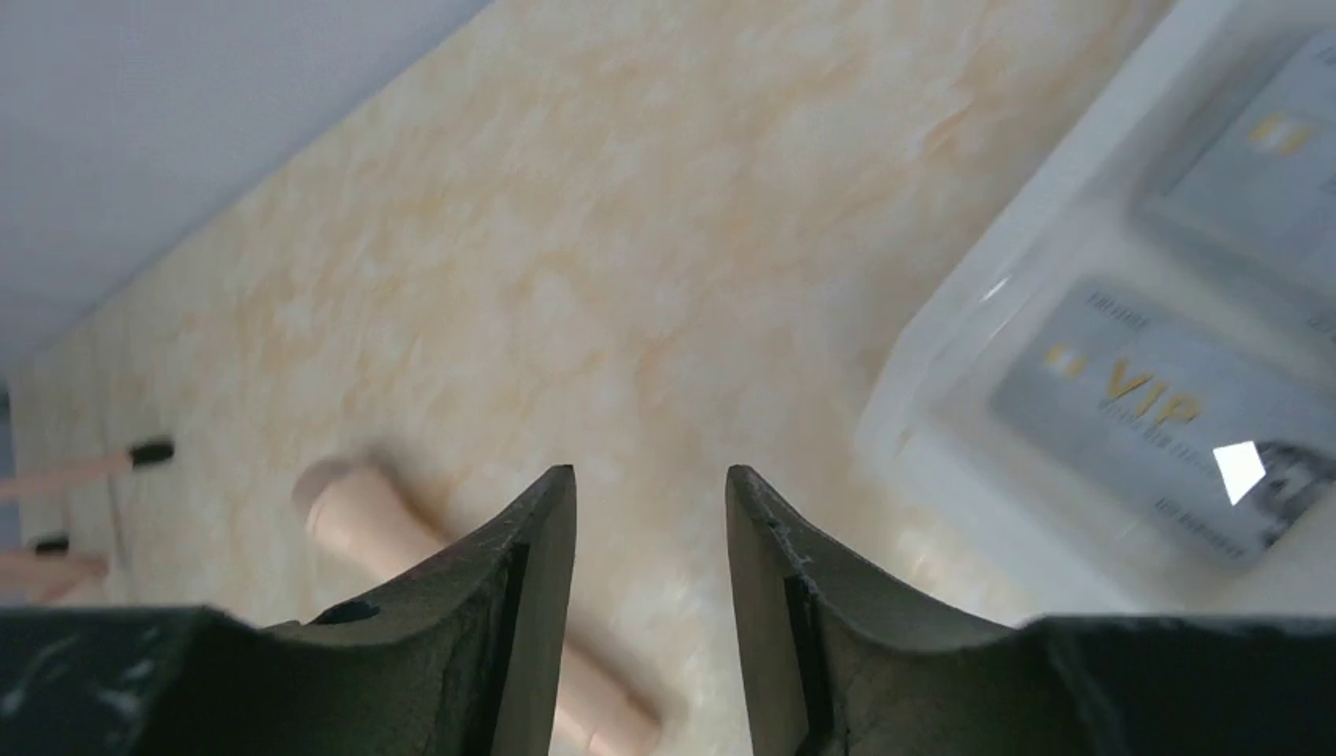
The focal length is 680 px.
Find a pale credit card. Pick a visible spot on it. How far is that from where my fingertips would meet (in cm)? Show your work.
Where the fingertips would meet: at (650, 476), depth ≈ 14.9 cm
Pale credit card: at (1166, 416), depth ≈ 21.2 cm
Ahead = object depth - fingertip depth = 21.2 - 14.9 = 6.3 cm
Right of the fingertips ≈ 16.1 cm
Down from the fingertips ≈ -1.0 cm
Straight-line distance = sqrt(ahead^2 + right^2 + down^2) = sqrt(6.3^2 + 16.1^2 + (-1.0)^2) = 17.3 cm
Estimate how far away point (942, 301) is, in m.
0.247
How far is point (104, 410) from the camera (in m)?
0.576
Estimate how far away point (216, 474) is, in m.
0.486
